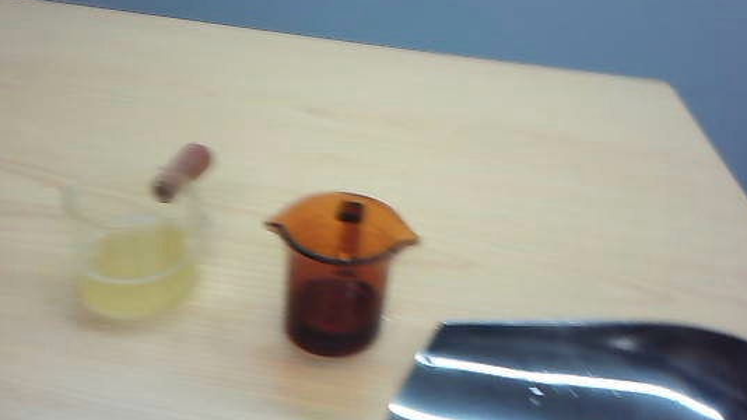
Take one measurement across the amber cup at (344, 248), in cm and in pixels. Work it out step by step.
Physical size ≈ 7.8 cm
Edges: (334, 193), (363, 348)
Size in pixels = √((363 − 334)² + (348 − 193)²) = 158 px
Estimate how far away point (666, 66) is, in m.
1.718
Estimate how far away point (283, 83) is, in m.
0.591
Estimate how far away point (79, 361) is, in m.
0.291
